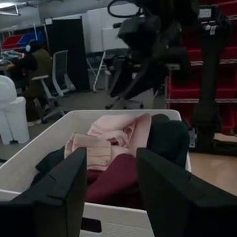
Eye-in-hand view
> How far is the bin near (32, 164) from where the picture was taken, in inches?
16.8
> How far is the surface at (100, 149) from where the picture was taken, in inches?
14.8
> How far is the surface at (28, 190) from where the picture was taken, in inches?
2.4
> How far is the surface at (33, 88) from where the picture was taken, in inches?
124.9
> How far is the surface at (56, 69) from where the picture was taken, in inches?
129.9
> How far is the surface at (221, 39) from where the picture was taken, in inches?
25.6
